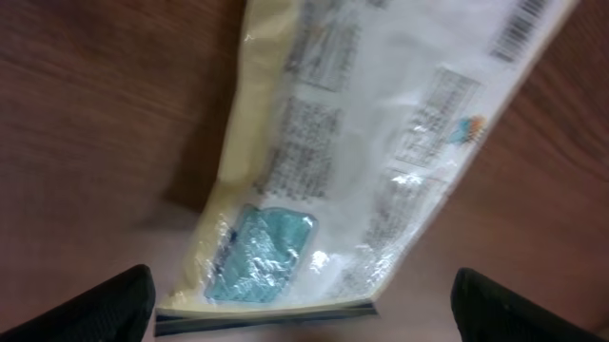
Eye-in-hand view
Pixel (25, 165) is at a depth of 12.3 cm.
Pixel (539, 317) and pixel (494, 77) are 13.5 cm apart.
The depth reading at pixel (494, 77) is 16.0 cm.
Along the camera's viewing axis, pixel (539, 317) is 6.4 cm out.
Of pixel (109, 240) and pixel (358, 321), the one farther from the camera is pixel (358, 321).
